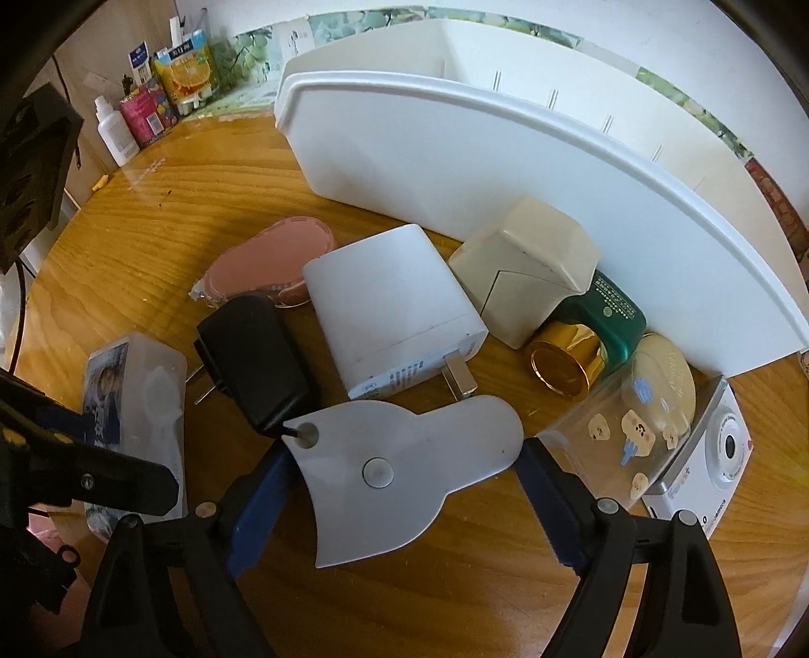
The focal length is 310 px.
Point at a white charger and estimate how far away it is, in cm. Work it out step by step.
Pixel: (390, 309)
Endpoints: (326, 339), (457, 281)
Span in pixels = sqrt((457 - 326)**2 + (339 - 281)**2) = 143 px
Real span ~ 5.0 cm
Distance from the camera = focal length * real span / span in pixels = 310 * 5.0 / 143 = 10.8 cm
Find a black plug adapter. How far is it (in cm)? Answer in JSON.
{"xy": [253, 355], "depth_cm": 10.4}
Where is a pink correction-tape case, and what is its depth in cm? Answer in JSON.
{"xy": [273, 258], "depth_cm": 13.0}
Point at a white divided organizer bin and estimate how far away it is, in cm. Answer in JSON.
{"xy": [481, 152], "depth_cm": 9.5}
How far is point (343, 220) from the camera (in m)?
0.16
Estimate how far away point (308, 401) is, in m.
0.10
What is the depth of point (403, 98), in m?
0.08
